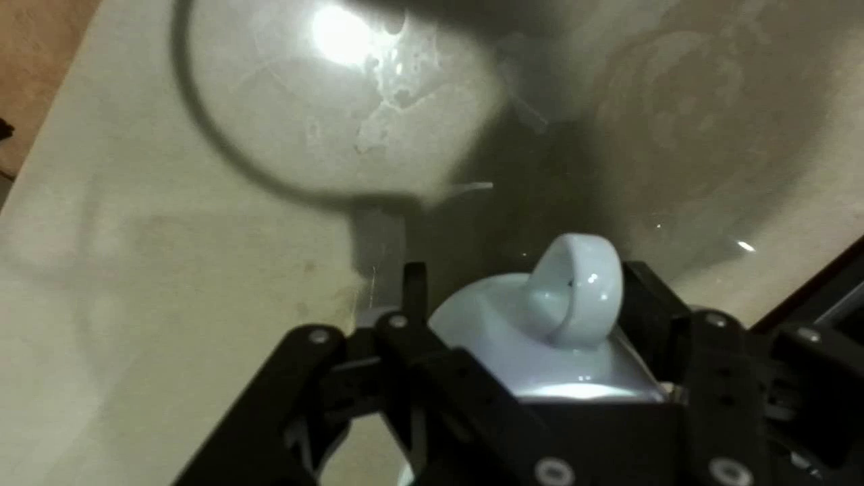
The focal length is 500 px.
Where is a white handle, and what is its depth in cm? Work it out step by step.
Location: (574, 322)
Edge pixels: (574, 233), (574, 347)
Apparent size = 347 − 233 = 114 px
True size ≈ 3.1 cm
Distance from the camera = focal length × true size ÷ apparent size = 500 × 3.1 ÷ 114 = 13.6 cm
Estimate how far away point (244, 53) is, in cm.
15.5
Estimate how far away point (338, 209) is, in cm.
17.9
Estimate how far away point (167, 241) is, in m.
0.182
